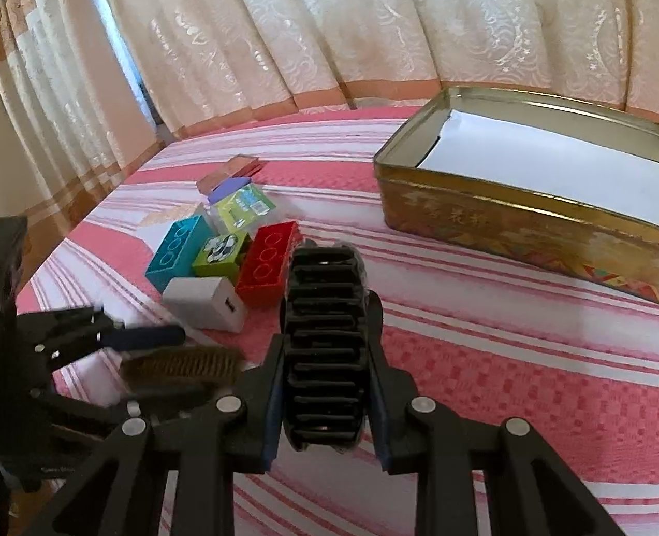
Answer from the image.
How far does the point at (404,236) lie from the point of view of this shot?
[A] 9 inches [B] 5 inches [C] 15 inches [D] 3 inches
A
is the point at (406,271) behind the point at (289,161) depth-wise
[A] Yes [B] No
B
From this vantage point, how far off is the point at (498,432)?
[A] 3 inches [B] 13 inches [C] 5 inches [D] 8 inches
A
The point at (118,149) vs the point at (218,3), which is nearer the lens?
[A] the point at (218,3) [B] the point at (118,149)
A
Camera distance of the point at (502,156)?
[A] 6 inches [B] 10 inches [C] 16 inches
B
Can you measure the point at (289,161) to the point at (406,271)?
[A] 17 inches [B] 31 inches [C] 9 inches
C
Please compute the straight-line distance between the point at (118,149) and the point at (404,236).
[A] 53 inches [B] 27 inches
B
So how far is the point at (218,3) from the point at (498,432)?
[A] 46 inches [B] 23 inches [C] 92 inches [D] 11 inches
B
